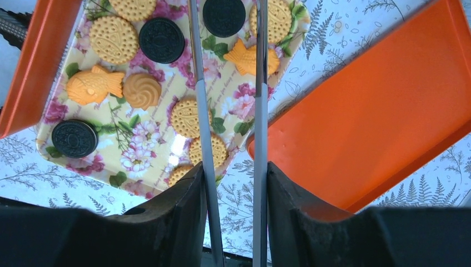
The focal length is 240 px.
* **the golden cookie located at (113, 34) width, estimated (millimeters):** 48
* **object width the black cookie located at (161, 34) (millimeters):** 46
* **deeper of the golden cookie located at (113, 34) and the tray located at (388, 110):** tray
